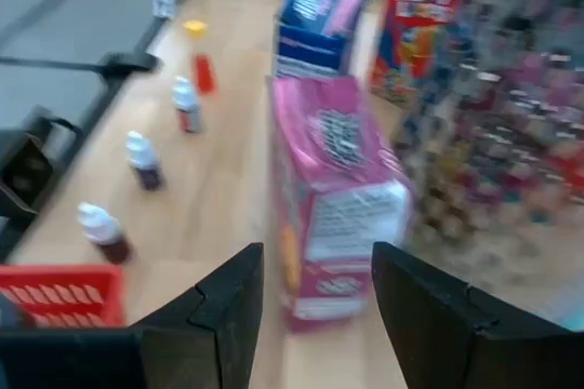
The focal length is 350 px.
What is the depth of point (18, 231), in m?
0.240
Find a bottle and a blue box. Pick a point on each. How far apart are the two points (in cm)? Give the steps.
Bottle: pixel (104, 233), depth ≈ 20.7 cm
Blue box: pixel (314, 53), depth ≈ 19.8 cm
Gap in the image plane ≈ 16.1 cm
Depth gap = 20.7 - 19.8 = 0.9 cm
Distance = √(gap in the image plane² + depth gap²) = √(16.1² + 0.9²) = 16.1 cm
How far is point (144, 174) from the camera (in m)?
0.257
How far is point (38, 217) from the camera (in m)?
0.250
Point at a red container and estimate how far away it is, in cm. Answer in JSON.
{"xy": [68, 295], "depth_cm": 17.1}
